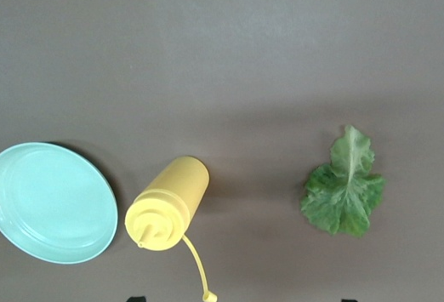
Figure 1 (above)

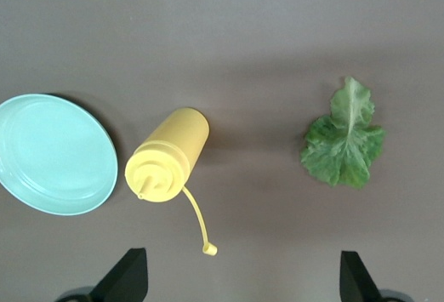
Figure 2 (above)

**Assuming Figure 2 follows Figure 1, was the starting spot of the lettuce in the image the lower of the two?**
Yes

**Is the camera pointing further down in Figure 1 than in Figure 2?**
No

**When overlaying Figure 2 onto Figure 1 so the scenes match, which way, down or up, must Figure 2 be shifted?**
Down

